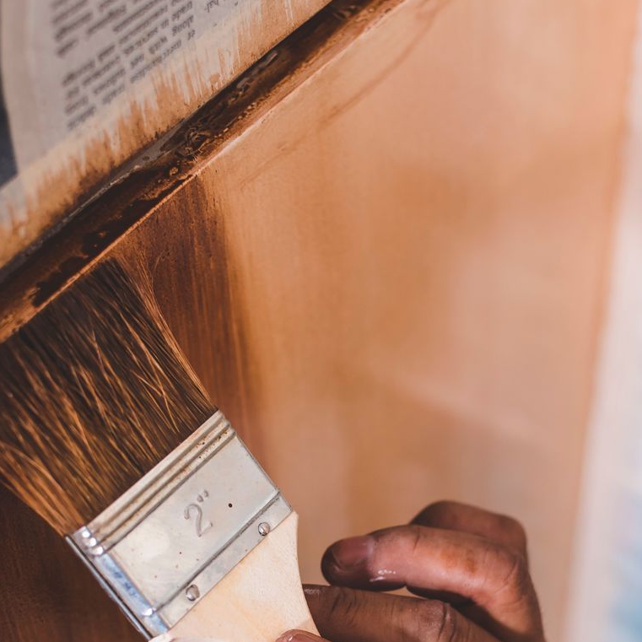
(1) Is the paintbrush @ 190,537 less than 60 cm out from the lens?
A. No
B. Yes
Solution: B
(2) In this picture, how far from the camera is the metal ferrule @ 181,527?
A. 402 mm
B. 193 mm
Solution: A
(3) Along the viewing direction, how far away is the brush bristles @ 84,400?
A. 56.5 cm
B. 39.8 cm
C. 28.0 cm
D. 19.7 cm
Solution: B
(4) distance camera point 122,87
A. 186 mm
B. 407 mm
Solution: B
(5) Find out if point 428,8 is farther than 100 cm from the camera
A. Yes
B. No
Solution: B
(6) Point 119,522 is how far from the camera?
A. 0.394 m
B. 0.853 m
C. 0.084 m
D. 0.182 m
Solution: A
